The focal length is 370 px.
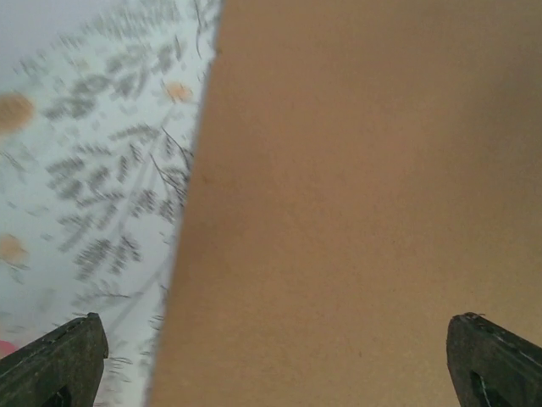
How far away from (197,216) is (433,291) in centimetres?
14.4

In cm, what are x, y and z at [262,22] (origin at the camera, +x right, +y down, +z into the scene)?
(-0.7, -14.1, 28.3)

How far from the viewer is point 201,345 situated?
187mm

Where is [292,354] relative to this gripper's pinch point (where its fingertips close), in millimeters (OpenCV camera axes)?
(11, 44, 96)

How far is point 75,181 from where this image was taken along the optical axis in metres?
0.213

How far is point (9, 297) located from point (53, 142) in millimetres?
93

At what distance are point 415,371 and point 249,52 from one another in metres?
0.233

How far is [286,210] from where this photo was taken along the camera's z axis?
223 millimetres

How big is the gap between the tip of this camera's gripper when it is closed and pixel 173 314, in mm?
112

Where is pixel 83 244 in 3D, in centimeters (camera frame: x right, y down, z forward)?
(-10.3, 2.3, 19.9)

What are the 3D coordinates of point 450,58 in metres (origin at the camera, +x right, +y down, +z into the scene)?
(0.144, -0.117, 0.294)

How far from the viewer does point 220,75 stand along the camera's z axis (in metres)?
0.258

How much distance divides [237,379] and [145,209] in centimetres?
10.6

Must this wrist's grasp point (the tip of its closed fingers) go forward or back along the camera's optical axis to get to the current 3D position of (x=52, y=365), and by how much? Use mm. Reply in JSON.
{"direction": "back", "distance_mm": 22}

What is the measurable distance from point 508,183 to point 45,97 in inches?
12.37

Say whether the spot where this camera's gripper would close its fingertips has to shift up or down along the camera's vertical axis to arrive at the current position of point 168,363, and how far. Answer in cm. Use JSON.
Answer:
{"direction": "down", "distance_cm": 4.5}

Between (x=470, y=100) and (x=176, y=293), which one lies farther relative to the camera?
(x=470, y=100)

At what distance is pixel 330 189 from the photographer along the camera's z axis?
23.3 cm

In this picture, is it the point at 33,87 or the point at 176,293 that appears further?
the point at 33,87

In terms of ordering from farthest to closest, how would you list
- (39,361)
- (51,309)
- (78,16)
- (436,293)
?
(78,16) > (436,293) > (51,309) > (39,361)

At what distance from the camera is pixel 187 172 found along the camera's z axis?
0.738ft

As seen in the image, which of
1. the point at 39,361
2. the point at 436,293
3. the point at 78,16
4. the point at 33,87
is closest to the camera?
the point at 39,361

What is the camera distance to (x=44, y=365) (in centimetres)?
7.1

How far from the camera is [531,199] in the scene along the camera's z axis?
0.249 meters

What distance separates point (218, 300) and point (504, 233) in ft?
0.606

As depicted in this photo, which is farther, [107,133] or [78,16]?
[78,16]

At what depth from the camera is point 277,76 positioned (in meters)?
0.264
